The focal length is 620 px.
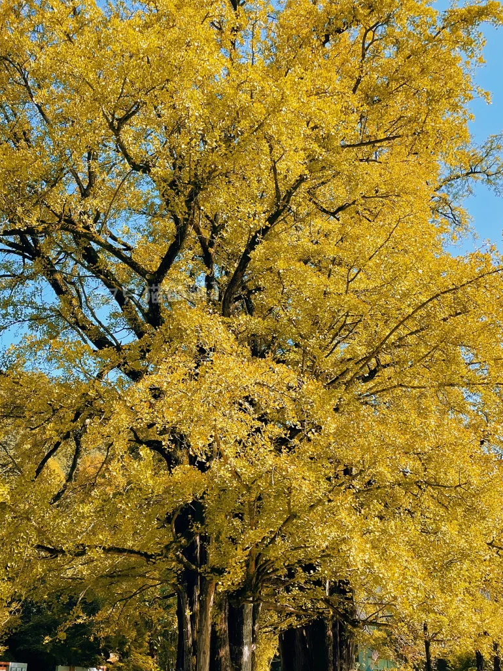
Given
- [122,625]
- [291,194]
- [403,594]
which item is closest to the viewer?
[403,594]

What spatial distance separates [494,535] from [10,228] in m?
8.67

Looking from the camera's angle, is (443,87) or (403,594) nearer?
(403,594)

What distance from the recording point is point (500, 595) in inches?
505

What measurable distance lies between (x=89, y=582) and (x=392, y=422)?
6358 millimetres

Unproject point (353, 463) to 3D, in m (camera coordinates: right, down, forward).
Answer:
(1.30, 1.63, 7.99)

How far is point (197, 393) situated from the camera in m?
7.61

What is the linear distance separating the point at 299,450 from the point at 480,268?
12.9 feet

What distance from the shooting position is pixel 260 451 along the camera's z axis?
291 inches

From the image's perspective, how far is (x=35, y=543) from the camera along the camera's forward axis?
8390 millimetres

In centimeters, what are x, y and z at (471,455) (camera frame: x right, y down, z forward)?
(321, 176, 926)

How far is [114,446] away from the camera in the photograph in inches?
357

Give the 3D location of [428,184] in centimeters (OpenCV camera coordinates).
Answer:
(355, -303, 1266)

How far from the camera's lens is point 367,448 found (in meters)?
7.81

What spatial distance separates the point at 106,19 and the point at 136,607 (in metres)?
11.8

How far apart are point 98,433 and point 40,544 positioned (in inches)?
74.9

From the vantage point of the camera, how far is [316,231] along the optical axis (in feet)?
34.7

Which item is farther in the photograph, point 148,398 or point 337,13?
point 337,13

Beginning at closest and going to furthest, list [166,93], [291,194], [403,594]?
[403,594] → [166,93] → [291,194]

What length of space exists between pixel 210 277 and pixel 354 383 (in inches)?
164

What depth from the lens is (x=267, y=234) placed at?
10.5m

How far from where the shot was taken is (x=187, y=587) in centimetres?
1048

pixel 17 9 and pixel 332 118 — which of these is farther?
pixel 17 9
